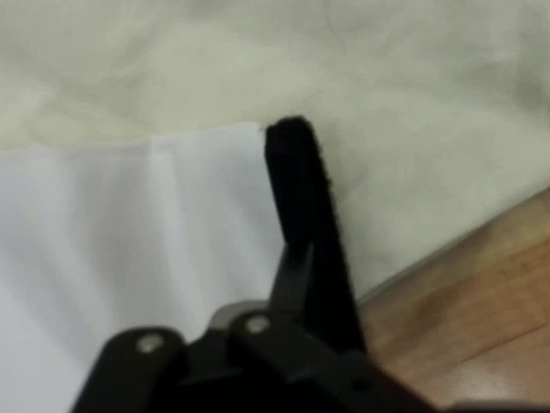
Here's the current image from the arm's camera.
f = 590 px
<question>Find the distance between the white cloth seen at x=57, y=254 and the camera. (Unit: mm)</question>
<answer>It's roughly 215 millimetres from the lens.</answer>
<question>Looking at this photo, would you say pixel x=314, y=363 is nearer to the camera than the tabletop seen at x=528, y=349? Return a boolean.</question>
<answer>True</answer>
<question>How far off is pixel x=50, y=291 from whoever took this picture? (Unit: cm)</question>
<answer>Maybe 21.7 centimetres.</answer>
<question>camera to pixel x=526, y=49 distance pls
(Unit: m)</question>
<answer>It's 0.171 metres away.</answer>
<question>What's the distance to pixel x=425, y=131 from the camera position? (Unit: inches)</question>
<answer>It's roughly 7.3 inches from the lens.</answer>
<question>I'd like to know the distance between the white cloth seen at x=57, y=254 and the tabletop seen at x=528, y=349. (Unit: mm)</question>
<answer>Estimated: 164 millimetres.</answer>
